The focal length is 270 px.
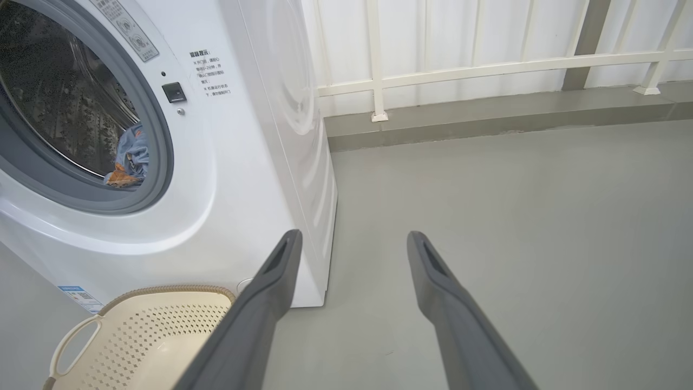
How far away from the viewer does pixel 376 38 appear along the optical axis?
87.5cm

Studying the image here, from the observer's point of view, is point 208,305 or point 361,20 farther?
point 361,20

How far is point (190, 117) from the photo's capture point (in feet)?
1.035

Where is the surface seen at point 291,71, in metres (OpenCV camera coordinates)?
(-0.091, -0.202, 0.433)

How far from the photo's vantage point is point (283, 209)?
371 millimetres

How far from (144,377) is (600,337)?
0.796 metres

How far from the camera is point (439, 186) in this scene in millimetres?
784

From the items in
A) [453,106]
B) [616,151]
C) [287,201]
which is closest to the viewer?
[287,201]

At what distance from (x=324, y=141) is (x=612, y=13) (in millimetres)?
1102

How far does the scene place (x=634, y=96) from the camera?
924mm

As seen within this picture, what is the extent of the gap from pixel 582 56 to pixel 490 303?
40.17 inches

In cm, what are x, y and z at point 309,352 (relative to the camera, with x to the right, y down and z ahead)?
(-6.5, 28.0, 45.7)

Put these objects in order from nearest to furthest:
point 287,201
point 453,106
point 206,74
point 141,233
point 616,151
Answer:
point 206,74
point 287,201
point 141,233
point 616,151
point 453,106

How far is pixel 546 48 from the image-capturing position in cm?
92.9

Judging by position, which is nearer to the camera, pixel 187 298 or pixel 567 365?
pixel 567 365

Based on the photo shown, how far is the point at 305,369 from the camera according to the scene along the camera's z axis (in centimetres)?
43.5

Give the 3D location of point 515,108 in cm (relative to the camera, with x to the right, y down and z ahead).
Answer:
(64.1, -32.1, 98.2)

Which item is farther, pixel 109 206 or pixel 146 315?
pixel 146 315

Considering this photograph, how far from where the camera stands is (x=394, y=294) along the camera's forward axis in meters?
0.520

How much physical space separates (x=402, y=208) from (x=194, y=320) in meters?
0.546

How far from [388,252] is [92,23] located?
23.52 inches

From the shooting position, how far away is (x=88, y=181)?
0.435 meters

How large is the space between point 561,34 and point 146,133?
4.149ft
